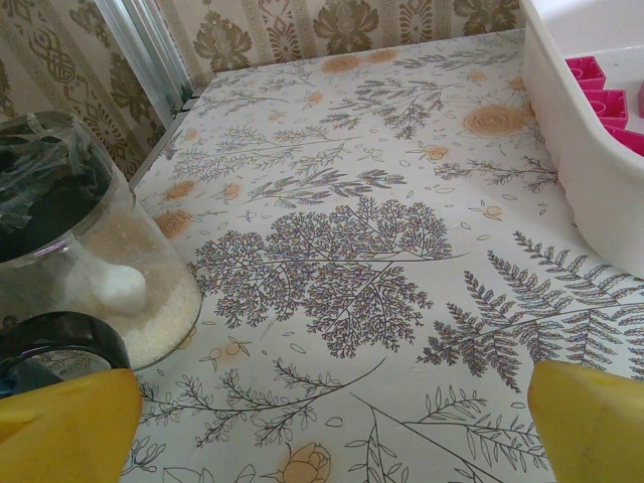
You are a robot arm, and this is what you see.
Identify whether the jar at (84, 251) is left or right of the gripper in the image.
Left.

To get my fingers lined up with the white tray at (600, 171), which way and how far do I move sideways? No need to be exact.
Right: 0.11 m.

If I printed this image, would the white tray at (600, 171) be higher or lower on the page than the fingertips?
Higher.

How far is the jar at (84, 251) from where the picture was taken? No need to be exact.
0.15 m.

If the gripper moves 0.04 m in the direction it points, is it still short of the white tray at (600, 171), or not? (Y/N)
Y.

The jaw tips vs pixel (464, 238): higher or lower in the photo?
Lower.

